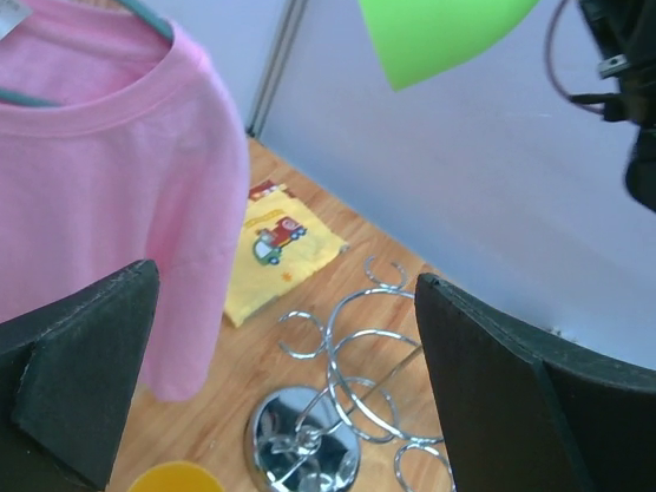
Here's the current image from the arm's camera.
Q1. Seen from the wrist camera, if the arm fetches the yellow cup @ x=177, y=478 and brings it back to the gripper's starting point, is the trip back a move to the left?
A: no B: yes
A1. A

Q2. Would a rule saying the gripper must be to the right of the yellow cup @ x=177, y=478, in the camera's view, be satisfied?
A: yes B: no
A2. A

